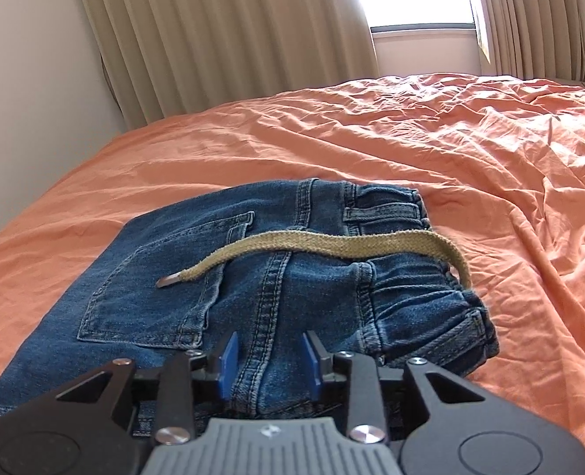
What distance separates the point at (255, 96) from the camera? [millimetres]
1434 mm
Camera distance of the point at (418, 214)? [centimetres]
21.4 cm
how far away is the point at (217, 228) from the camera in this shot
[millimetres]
255 mm
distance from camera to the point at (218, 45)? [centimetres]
131.6 cm
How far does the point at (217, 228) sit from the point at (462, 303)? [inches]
7.3 in
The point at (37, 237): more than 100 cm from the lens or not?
no
